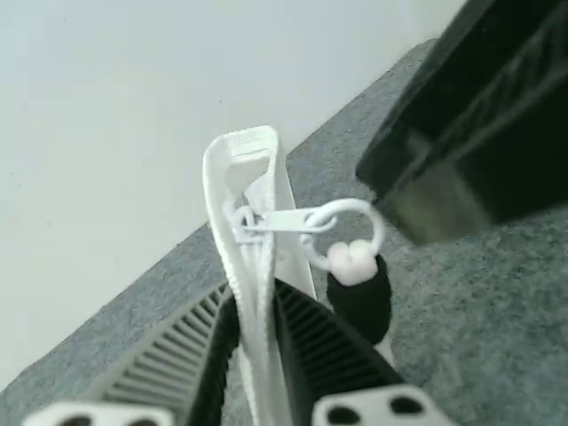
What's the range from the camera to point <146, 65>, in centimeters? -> 48.5 cm
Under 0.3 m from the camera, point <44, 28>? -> Nope
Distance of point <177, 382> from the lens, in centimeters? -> 8.7 cm
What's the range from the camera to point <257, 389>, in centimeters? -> 12.0 cm
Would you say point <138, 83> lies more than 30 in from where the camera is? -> Nope
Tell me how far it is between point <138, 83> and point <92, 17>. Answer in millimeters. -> 82 mm
